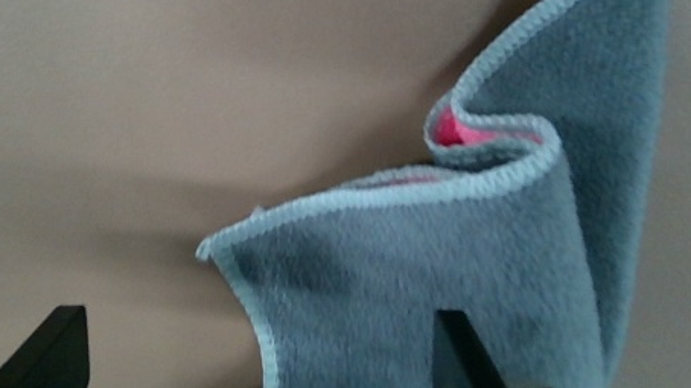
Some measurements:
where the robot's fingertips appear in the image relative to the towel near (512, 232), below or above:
Below
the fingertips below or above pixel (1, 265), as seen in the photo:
Below
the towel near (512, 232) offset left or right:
Right by 6 centimetres
